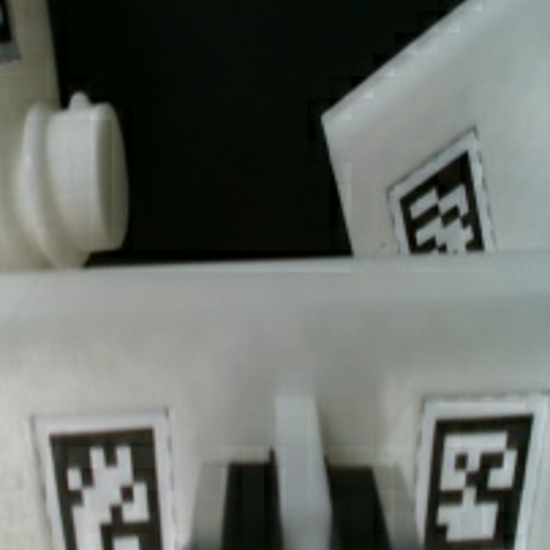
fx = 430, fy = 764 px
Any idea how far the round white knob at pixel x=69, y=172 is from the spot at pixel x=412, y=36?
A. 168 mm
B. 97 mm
B
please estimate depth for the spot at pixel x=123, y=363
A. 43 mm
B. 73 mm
B
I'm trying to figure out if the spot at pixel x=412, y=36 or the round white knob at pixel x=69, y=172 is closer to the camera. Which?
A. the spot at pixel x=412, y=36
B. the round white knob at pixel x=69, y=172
B
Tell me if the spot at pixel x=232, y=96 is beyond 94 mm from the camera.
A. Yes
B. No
A
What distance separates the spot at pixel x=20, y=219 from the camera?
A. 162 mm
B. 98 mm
B
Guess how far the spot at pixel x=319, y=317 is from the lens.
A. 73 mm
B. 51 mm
A
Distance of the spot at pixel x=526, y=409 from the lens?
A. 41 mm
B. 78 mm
B
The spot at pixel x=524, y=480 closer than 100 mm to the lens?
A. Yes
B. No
A
